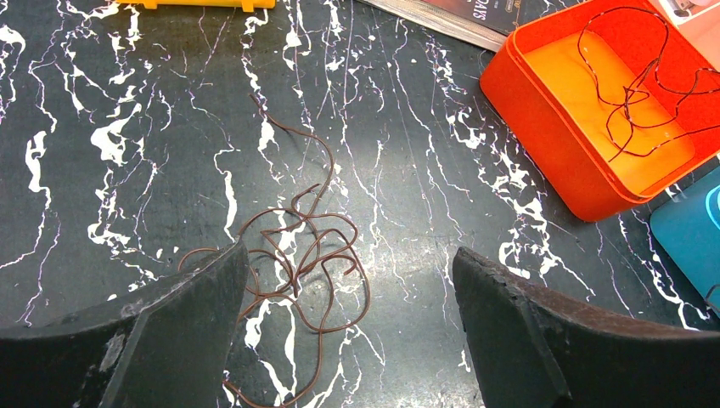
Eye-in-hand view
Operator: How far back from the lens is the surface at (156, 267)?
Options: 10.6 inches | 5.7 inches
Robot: 10.6 inches
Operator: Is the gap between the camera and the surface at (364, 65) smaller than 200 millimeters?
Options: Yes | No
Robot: No
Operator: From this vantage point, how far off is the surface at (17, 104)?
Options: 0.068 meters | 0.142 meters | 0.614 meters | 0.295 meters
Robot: 0.295 meters
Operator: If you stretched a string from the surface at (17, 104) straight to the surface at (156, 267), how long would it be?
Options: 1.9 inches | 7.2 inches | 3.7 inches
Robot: 7.2 inches
